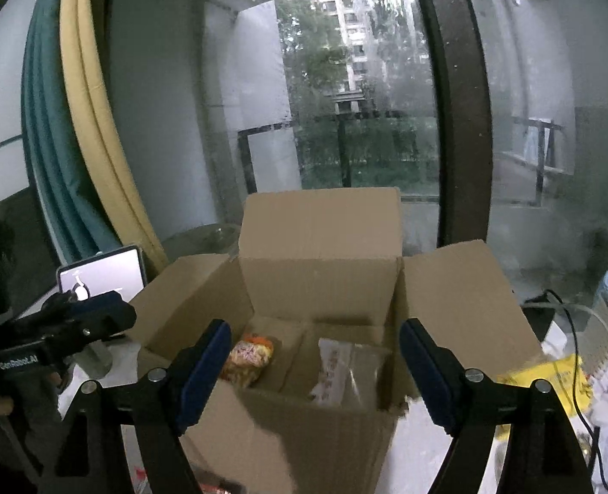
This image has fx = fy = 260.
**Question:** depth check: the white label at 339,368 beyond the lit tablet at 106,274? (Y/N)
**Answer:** N

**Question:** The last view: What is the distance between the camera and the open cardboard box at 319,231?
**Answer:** approximately 40.1 centimeters

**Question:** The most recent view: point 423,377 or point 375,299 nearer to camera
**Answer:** point 423,377

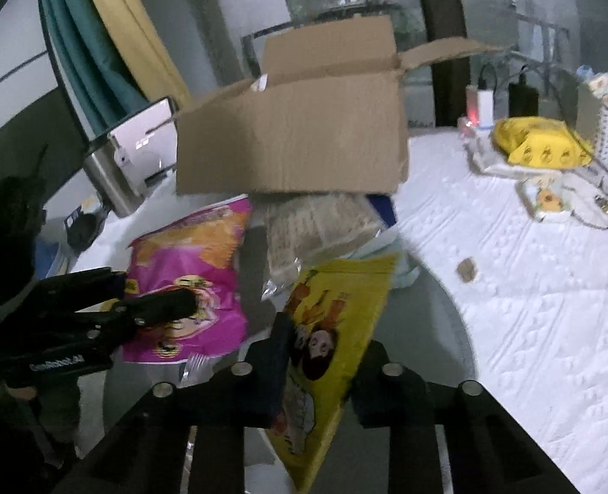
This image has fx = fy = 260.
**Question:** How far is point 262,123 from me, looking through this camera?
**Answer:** approximately 23.9 centimeters

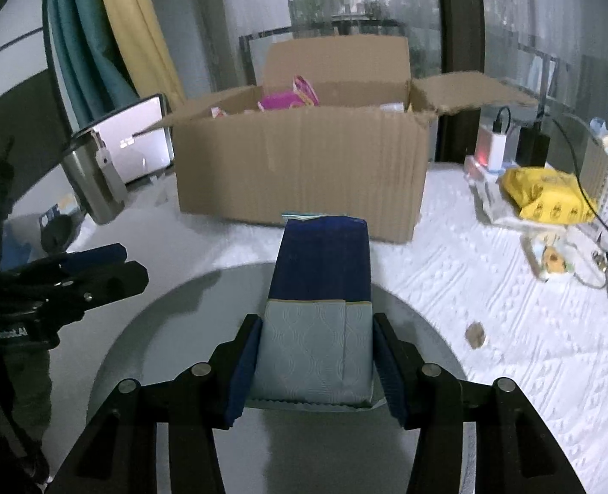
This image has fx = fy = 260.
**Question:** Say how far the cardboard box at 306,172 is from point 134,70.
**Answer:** approximately 49.2 centimeters

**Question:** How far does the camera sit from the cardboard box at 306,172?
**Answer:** approximately 21.7 centimeters

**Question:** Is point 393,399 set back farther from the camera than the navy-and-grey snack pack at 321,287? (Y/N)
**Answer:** N

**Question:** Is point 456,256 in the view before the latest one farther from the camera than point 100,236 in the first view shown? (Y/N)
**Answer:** N

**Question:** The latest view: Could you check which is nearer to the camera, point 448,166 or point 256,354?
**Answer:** point 256,354

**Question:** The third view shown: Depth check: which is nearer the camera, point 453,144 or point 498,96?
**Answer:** point 498,96

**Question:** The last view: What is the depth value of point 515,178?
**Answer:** approximately 23.5 centimeters

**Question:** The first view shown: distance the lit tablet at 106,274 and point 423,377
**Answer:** approximately 55.8 centimeters

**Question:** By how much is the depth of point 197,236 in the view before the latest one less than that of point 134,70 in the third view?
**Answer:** 21.5 centimeters

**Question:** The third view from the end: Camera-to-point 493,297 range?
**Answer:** approximately 20.1 centimeters

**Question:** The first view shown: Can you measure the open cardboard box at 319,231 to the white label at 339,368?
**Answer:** approximately 20.1 centimeters

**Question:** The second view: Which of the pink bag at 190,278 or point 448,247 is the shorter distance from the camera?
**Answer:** the pink bag at 190,278

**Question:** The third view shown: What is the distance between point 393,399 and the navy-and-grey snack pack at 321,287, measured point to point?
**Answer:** approximately 6.2 centimeters

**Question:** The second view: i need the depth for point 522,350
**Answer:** approximately 11.7 centimeters

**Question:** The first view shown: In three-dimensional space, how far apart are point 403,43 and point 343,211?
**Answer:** approximately 28.8 centimeters

